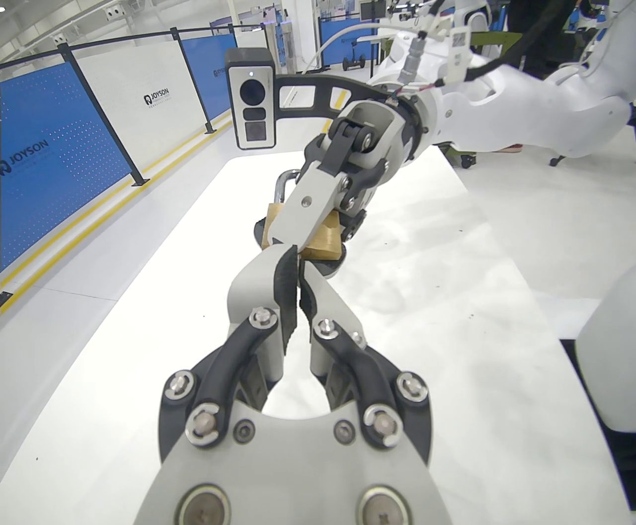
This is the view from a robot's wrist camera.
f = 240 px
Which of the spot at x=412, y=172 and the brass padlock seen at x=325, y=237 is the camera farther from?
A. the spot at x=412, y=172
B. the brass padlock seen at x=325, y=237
A
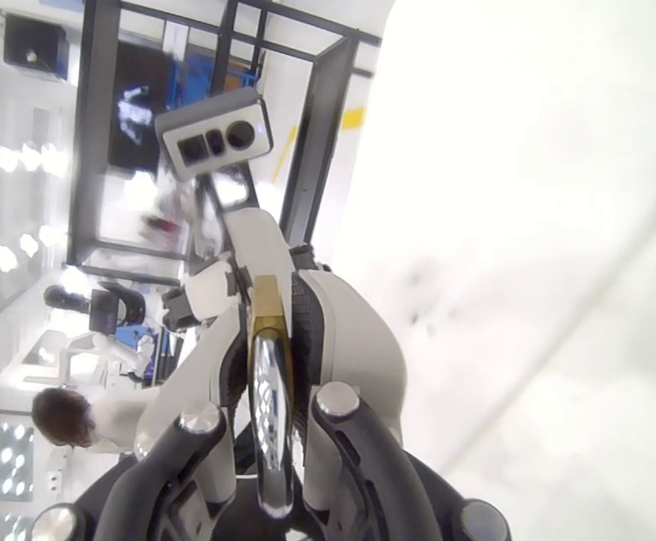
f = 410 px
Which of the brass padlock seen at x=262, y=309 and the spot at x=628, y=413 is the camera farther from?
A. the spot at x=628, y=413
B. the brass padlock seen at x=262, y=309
A
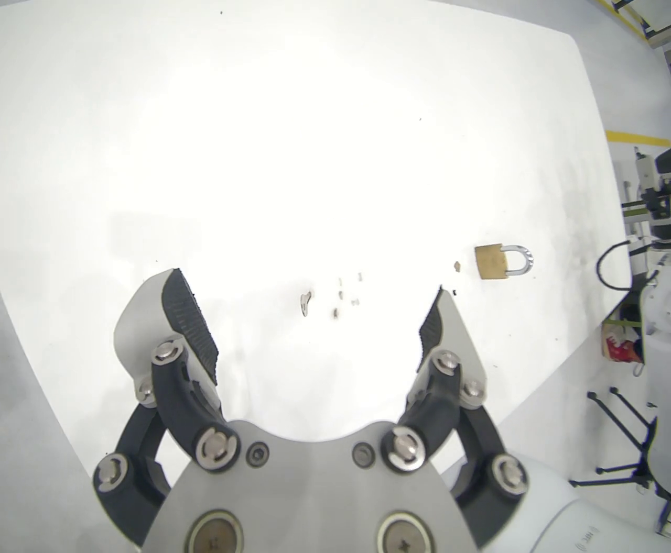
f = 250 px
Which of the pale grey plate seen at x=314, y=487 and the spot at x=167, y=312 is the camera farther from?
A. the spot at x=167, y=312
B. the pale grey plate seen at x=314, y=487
A
